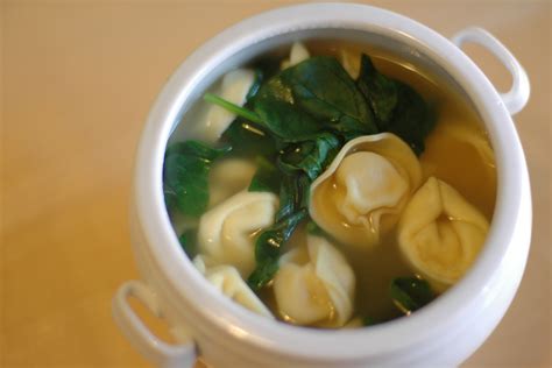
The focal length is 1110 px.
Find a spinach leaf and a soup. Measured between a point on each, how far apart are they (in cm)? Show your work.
Spinach leaf: at (280, 228), depth ≈ 38.8 cm
Soup: at (331, 186), depth ≈ 40.0 cm
Difference in the image plane ≈ 2.4 cm
Depth difference = 40.0 − 38.8 = 1.2 cm
Total distance = √(difference in the image plane² + depth difference²) = √(2.4² + 1.2²) = 2.7 cm
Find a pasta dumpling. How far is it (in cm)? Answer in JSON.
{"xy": [365, 189], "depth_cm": 39.4}
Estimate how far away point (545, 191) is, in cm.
45.7
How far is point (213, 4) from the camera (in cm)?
52.4
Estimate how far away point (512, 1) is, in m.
0.514
